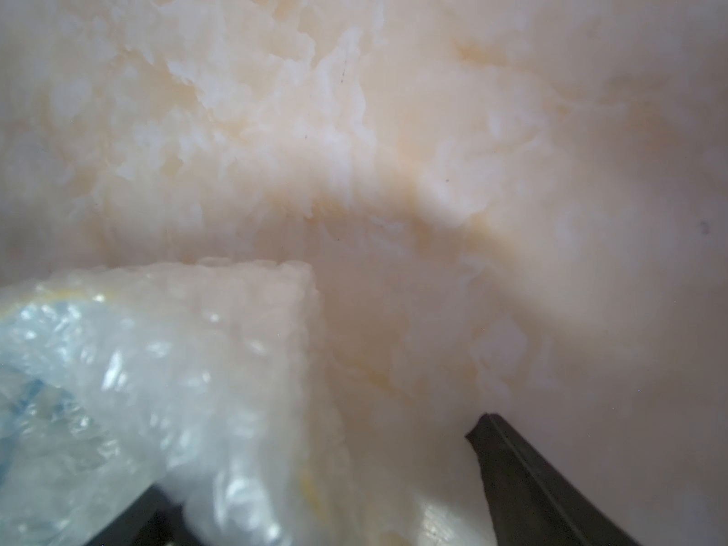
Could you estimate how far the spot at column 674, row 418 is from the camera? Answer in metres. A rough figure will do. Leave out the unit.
0.09
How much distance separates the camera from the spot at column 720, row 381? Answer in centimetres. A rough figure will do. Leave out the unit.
9
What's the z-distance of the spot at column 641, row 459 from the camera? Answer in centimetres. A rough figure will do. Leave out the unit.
9
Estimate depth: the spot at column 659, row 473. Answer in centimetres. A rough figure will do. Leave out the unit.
9
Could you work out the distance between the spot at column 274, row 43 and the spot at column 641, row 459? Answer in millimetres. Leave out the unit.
184
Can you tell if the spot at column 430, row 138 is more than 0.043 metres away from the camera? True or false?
true
